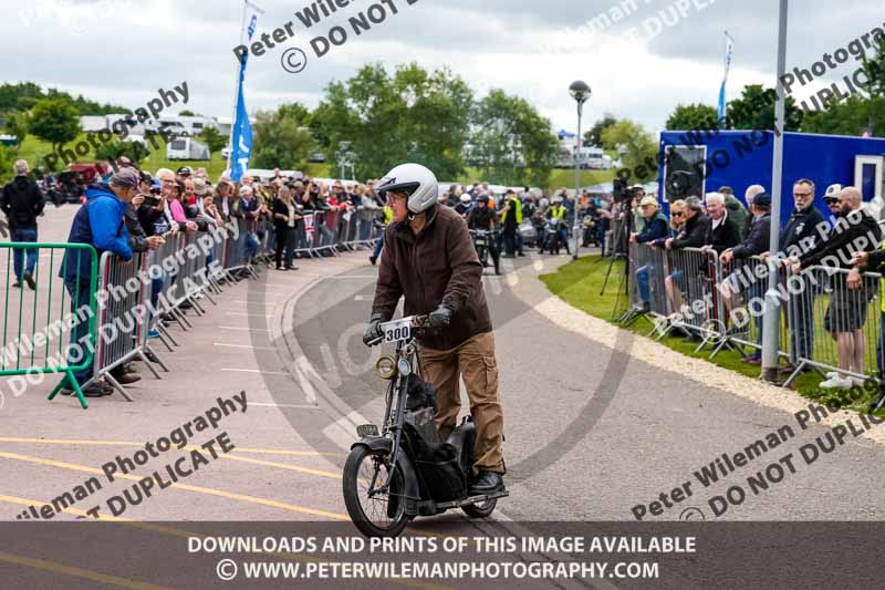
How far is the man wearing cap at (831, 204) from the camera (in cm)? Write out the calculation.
Edges: (837, 183), (833, 220)
True span ≈ 39.5 cm
Apparent span = √((837 − 833)² + (220 − 183)²) = 37 px
Focal length ≈ 1170 px
Distance from the camera = focal length × true span / apparent span = 1170 × 39.5 / 37 = 1249.1 cm
